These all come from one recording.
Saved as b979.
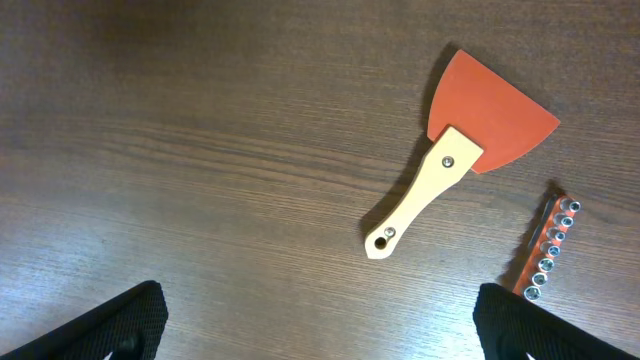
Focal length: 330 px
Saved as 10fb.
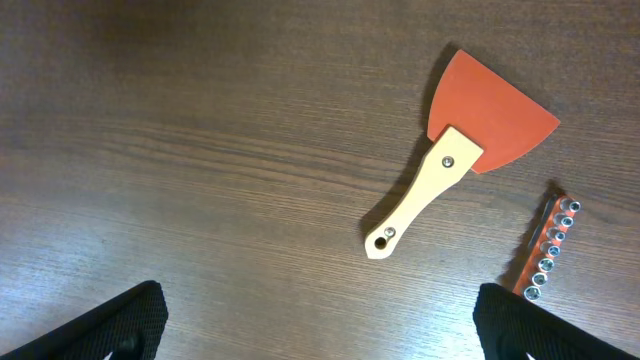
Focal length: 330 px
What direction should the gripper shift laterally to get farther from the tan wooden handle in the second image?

left

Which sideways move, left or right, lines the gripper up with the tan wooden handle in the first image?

right

